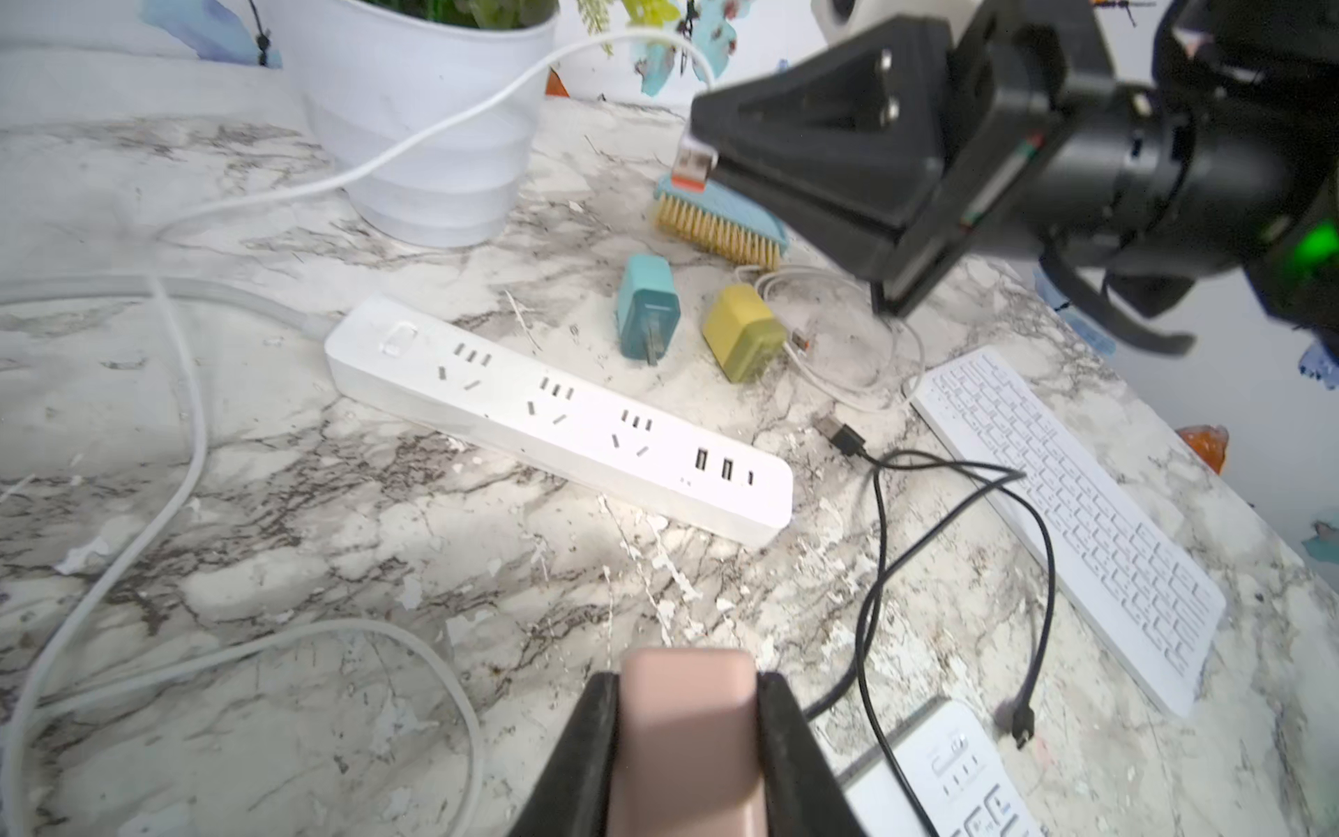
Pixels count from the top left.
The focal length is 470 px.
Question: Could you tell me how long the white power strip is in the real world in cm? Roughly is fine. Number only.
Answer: 22

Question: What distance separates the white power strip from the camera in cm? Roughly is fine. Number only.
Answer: 22

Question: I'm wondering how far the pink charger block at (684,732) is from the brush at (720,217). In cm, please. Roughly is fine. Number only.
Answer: 38

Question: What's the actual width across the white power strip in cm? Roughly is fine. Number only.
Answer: 5

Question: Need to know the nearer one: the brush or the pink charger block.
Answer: pink charger block

